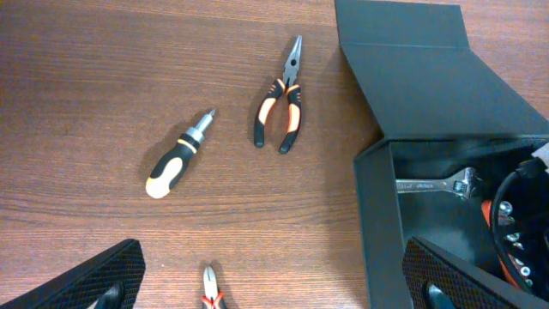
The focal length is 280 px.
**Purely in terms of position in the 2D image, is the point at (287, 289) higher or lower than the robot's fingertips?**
lower

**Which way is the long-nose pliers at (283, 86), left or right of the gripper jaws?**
right

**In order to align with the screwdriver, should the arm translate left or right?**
left

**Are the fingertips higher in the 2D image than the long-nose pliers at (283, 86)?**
no

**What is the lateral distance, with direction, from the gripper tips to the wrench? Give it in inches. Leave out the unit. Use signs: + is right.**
9.1

